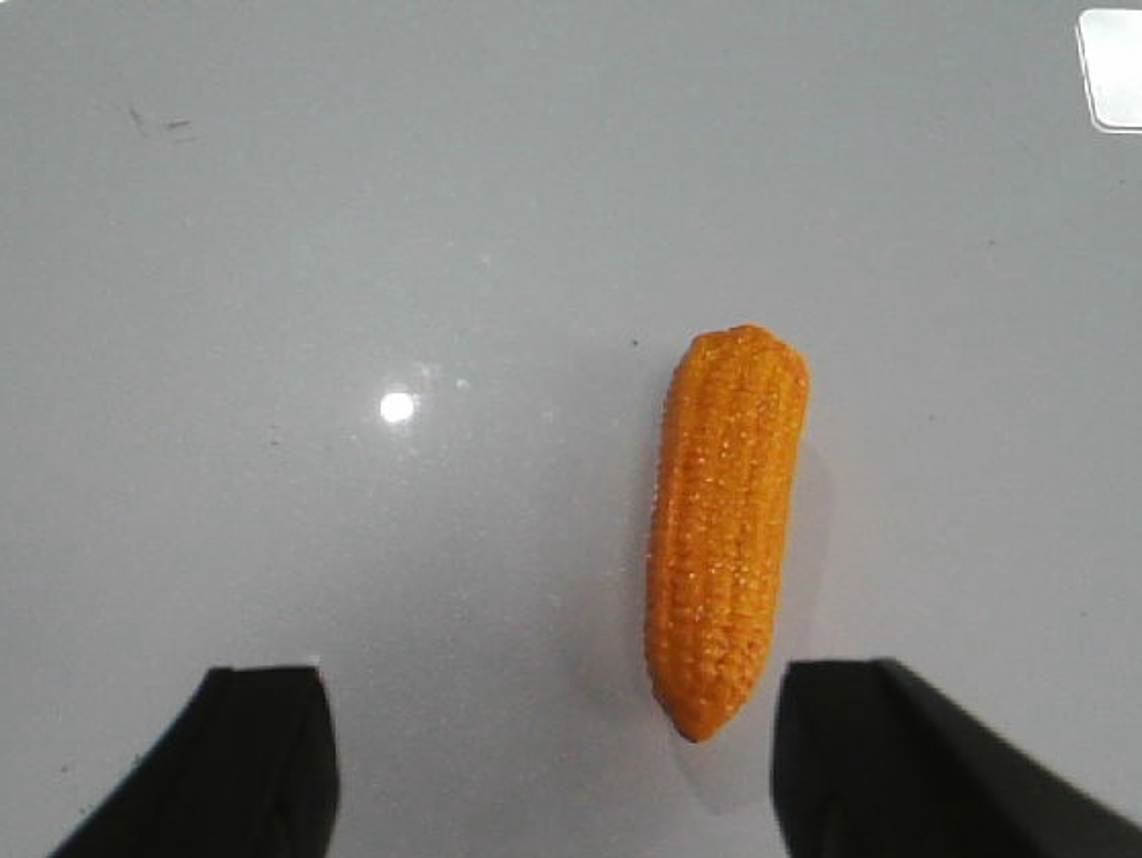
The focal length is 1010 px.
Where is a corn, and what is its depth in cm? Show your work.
Pixel: (733, 414)
Edge pixels: (687, 735), (747, 326)
Size in the image = √((747 − 687)² + (735 − 326)²) = 413 px
Actual size ≈ 13.4 cm
Depth = focal length × actual size / size in the image = 1010 × 13.4 / 413 = 32.8 cm
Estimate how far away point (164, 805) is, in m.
0.086
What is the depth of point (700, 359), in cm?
33.3
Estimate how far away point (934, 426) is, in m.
0.358
